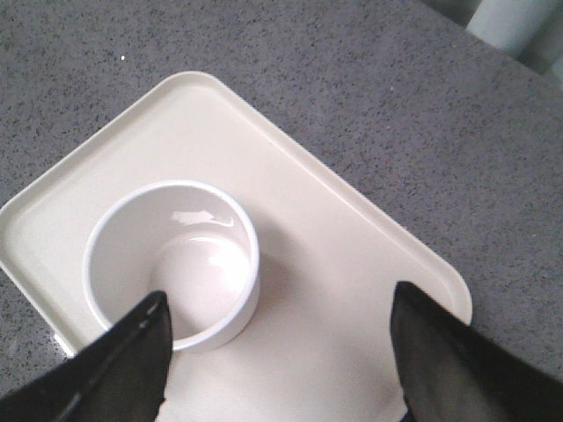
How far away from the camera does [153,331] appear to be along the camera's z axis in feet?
0.315

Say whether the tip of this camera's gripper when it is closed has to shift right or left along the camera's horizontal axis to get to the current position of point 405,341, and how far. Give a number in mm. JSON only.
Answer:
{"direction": "right", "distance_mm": 27}

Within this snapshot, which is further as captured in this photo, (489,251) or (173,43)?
(173,43)

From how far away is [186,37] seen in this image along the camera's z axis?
40.6 centimetres

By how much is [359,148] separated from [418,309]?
10.78 inches

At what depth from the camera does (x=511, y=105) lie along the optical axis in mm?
375

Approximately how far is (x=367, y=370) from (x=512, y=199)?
17.6 centimetres

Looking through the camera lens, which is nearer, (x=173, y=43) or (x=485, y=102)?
(x=485, y=102)

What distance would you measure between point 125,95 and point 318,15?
0.195 m

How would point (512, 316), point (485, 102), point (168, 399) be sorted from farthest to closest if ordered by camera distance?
point (485, 102) > point (512, 316) > point (168, 399)

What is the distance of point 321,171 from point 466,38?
198 mm

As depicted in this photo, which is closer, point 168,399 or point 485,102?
point 168,399

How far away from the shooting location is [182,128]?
0.365m

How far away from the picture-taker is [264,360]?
11.64 inches

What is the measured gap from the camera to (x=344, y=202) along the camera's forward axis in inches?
13.26

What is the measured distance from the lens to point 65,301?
12.29 inches

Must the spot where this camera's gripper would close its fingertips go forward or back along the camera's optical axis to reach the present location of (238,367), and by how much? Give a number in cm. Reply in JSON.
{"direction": "forward", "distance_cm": 17.8}

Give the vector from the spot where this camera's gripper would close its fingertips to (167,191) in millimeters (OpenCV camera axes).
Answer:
(-69, -38, 140)

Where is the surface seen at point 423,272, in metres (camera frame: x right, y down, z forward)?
(0.105, 0.052, 0.315)

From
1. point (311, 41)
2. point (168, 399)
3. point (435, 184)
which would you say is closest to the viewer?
point (168, 399)

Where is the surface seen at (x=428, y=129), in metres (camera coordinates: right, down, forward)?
(0.126, -0.060, 0.366)

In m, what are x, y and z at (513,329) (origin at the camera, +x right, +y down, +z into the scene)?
(0.163, 0.089, 0.305)

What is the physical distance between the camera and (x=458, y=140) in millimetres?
362

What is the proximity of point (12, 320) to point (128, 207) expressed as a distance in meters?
0.140

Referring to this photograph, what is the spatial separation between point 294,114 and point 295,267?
13.4cm

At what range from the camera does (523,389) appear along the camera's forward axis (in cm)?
6.7

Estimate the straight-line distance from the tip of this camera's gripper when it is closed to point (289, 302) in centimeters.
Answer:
19.8
